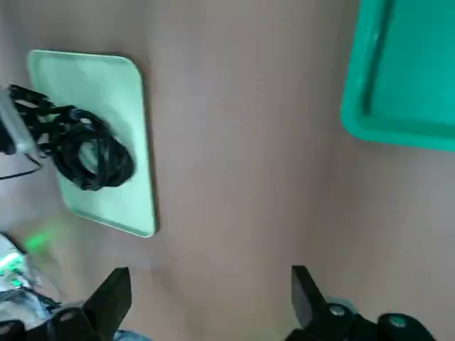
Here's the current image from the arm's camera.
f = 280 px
Aligning the claw with the emerald-green square plastic tray at (399, 99) in the gripper frame takes 221mm right and 123mm up.
Measured along the approach axis, the fingertips are short of the emerald-green square plastic tray at (399, 99) by 202mm.
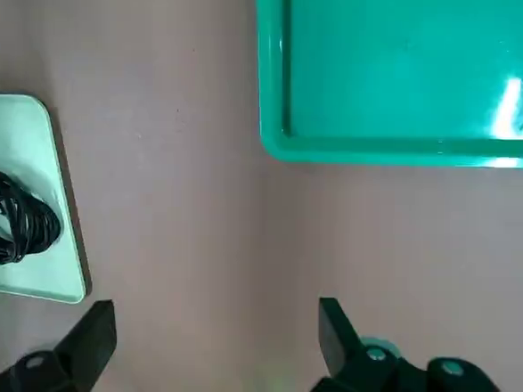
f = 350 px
Aligning the claw with the emerald-green square plastic tray at (391, 62) in the gripper frame takes 181mm right and 159mm up.
Measured along the approach axis, the fingertips are short of the emerald-green square plastic tray at (391, 62) by 255mm.
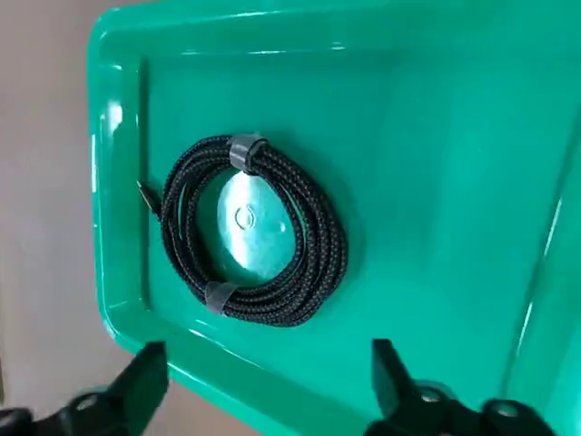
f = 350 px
Aligning the claw with the emerald-green square plastic tray at (428, 111) in the gripper frame takes 77mm right and 106mm up.
Measured along the approach axis, the fingertips are short of the emerald-green square plastic tray at (428, 111) by 32mm.
